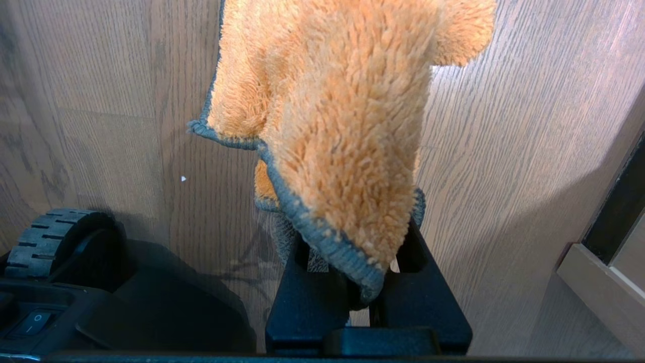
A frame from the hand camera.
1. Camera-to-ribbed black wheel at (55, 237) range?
15.2 inches.
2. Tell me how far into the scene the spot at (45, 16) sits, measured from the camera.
14.5 inches.
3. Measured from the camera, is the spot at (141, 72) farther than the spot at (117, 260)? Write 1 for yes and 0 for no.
0
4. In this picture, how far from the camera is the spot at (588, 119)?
15.1 inches.
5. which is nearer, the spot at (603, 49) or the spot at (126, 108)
The spot at (603, 49).
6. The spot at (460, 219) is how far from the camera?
18.0 inches.
